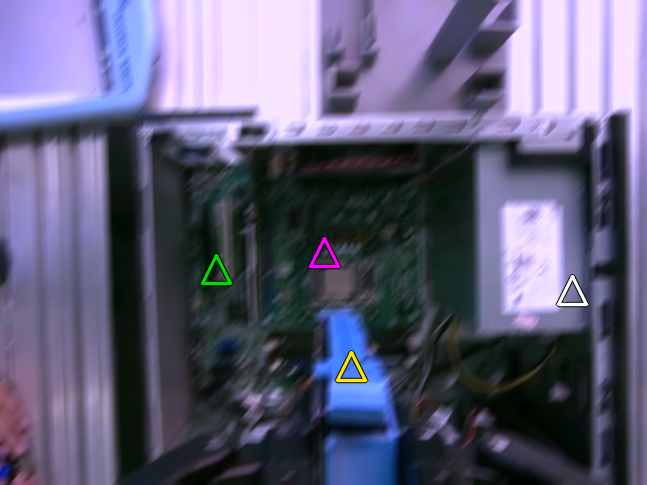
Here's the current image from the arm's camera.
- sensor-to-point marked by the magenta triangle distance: 427 mm
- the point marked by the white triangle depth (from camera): 289 mm
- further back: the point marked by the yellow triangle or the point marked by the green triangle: The point marked by the green triangle
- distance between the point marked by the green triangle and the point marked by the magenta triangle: 115 mm
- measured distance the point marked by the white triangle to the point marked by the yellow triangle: 220 mm
